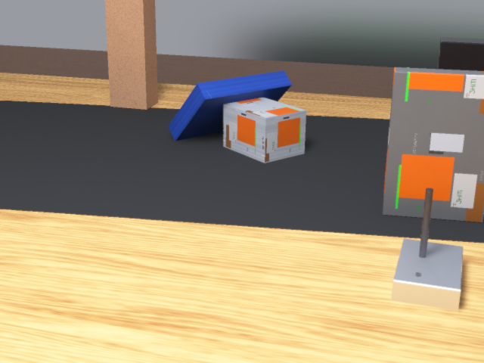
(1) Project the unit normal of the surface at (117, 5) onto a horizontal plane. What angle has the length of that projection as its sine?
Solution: 90 deg
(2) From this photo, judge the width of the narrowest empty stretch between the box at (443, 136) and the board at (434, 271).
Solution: 7.7 centimetres
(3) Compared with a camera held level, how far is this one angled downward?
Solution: 20 deg
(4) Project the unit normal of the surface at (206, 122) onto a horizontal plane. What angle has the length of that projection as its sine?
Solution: 45 deg
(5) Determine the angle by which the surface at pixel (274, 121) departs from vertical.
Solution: 1 deg
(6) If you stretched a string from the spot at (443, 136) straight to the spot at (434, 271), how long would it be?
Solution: 14.0 centimetres
